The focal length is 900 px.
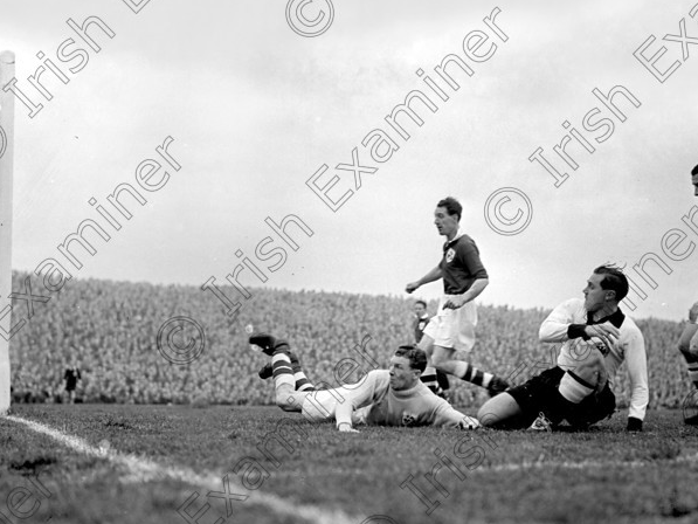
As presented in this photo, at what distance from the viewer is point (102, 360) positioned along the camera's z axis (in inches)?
588

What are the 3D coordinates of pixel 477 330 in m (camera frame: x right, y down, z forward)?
(2.33, 1.24, 16.25)

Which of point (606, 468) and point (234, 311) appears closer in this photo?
point (606, 468)

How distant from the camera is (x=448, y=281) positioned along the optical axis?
8469 mm

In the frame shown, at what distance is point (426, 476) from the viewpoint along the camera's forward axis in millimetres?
3642

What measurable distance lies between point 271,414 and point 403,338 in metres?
6.50

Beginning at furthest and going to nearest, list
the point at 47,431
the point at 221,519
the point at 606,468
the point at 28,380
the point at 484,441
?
1. the point at 28,380
2. the point at 47,431
3. the point at 484,441
4. the point at 606,468
5. the point at 221,519

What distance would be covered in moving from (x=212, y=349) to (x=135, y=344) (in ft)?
4.26

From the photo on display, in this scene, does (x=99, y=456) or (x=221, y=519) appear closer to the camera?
(x=221, y=519)

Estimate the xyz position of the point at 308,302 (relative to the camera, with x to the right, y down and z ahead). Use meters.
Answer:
(-0.73, 0.73, 16.16)

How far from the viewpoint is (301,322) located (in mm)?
15962

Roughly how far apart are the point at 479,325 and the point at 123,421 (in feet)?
31.4

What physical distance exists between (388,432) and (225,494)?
2.77 m

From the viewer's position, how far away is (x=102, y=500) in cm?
334

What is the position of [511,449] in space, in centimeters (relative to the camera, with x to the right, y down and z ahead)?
(89, 103, 488)

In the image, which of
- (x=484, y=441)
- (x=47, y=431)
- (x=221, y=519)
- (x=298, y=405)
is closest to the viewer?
(x=221, y=519)

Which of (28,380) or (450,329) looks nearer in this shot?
(450,329)

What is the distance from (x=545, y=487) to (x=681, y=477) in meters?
0.77

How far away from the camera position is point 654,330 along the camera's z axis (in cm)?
1644

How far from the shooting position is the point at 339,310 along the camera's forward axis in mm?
16152

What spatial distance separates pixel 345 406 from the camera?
6.29 metres

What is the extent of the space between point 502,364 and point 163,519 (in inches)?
539

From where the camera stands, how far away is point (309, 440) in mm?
5376
